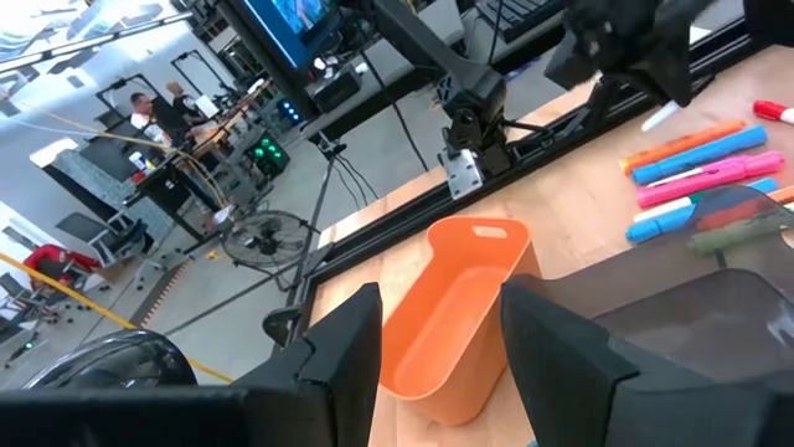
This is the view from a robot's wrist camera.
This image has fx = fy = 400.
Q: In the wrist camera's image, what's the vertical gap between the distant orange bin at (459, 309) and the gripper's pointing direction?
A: 19.1 cm down
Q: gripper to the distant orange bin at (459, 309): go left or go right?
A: Right
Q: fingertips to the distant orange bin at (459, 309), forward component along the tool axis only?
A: Approximately 30.7 cm
